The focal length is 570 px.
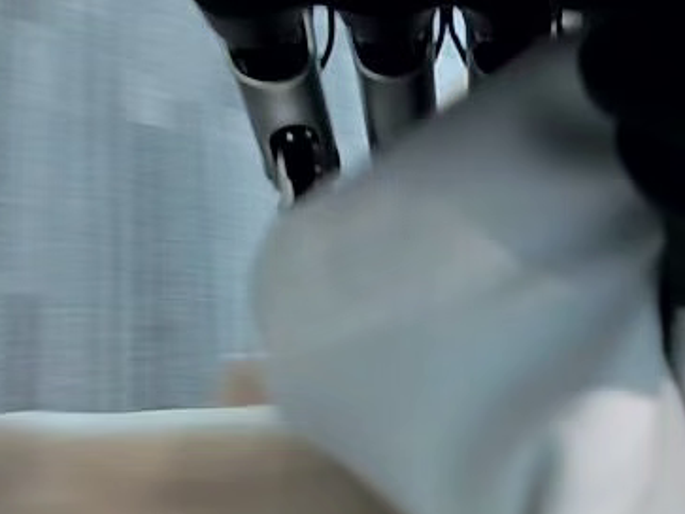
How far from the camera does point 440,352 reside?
3.89 inches

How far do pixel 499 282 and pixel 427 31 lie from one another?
54 millimetres

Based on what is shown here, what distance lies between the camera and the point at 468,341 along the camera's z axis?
0.10m

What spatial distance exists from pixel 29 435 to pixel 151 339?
0.39 m

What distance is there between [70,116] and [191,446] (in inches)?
22.16

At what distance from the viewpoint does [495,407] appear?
94 mm

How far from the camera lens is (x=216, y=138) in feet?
2.42

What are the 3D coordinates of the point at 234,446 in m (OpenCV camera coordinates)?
(-0.032, 0.059, 0.189)

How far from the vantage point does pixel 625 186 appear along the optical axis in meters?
0.09

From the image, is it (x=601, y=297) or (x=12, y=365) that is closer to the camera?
(x=601, y=297)

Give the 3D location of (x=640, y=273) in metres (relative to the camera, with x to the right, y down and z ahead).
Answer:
(0.049, 0.003, 0.086)

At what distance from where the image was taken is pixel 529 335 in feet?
0.30

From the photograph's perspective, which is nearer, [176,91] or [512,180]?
[512,180]

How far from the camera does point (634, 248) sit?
86mm

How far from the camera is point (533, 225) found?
92 millimetres

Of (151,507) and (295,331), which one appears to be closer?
(295,331)

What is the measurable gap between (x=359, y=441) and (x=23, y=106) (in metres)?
0.65

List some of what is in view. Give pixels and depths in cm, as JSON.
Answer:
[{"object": "white cloth", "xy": [467, 305], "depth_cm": 9.7}]
